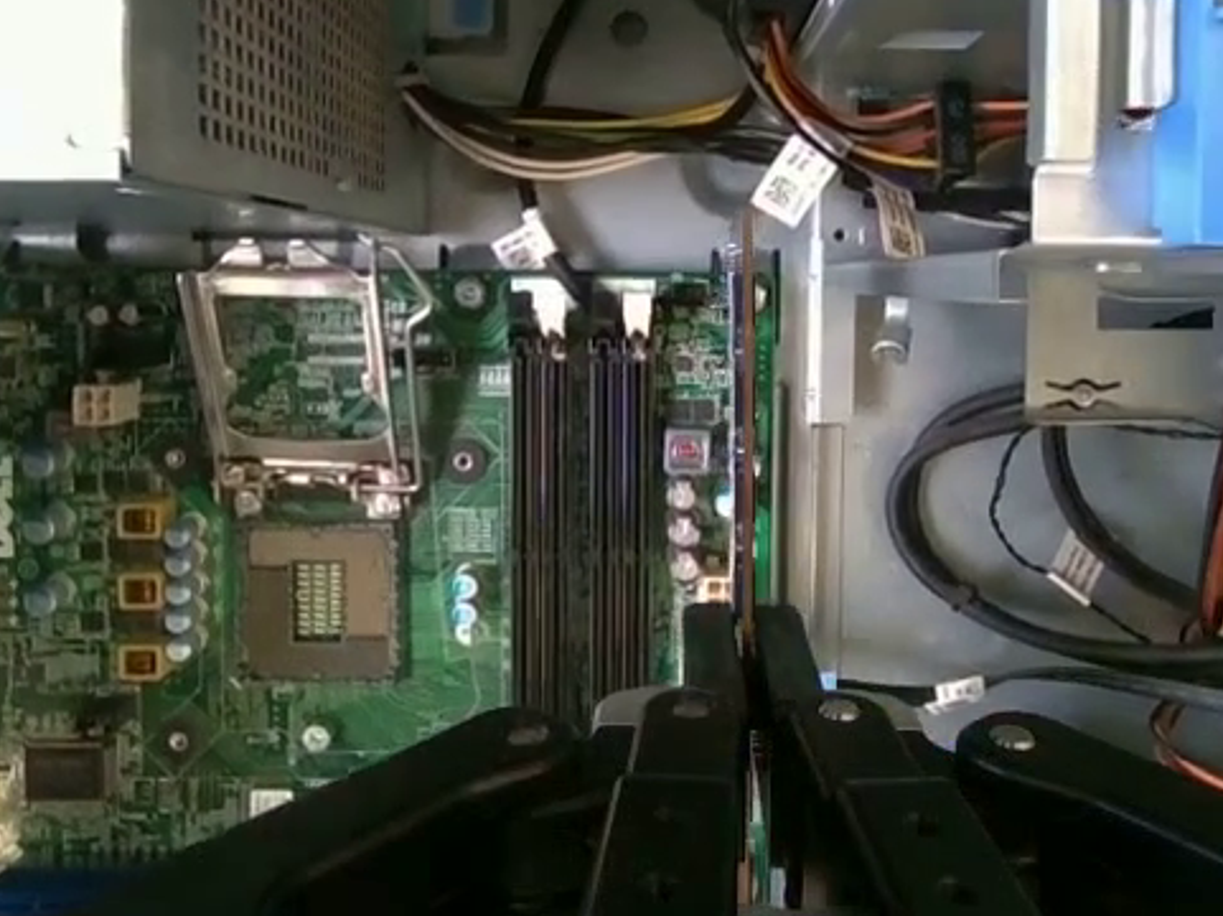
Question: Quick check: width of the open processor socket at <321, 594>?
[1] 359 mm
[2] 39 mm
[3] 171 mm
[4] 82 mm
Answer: [2] 39 mm

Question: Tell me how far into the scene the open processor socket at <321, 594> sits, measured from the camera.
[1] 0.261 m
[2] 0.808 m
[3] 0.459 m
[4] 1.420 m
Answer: [1] 0.261 m

